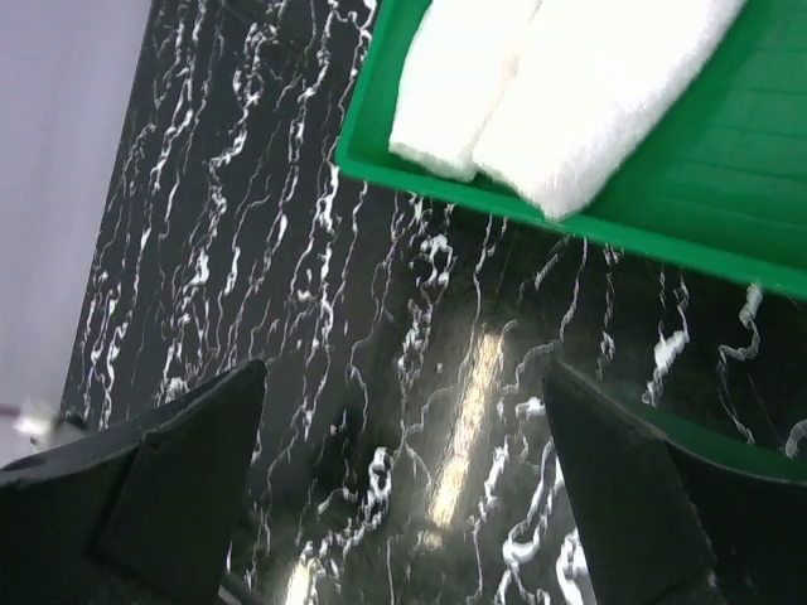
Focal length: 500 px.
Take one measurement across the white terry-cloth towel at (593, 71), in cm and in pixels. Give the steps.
Actual size ≈ 9.6 cm
Edges: (529, 26), (659, 118)
Apparent size = sqrt((659 - 529)^2 + (118 - 26)^2) = 159 px
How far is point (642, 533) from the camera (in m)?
0.088
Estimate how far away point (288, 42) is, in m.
0.524
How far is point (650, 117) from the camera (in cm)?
28.2
